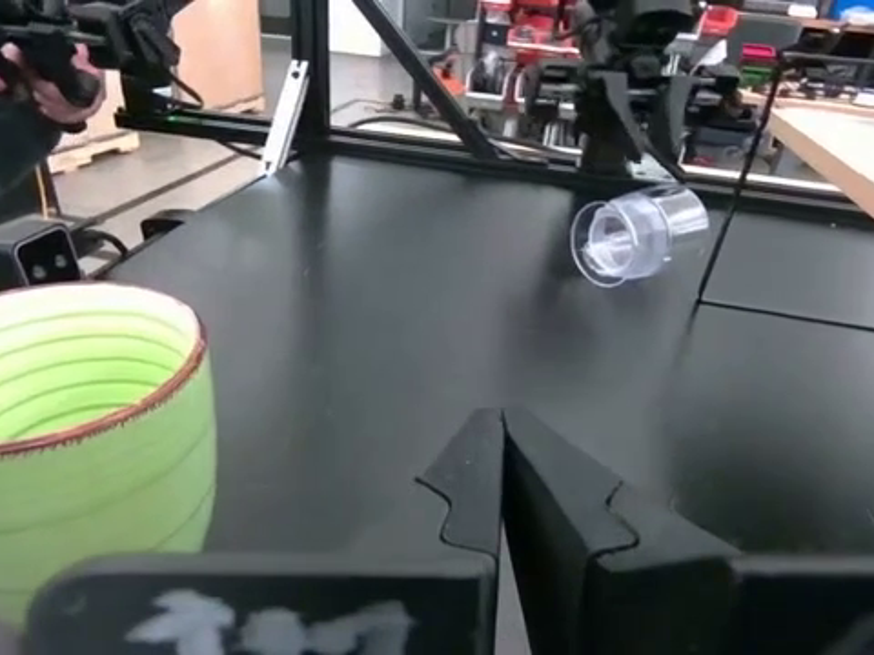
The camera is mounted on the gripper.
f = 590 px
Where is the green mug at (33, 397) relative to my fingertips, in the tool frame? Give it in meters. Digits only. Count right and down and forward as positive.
-0.15, 0.04, 0.08

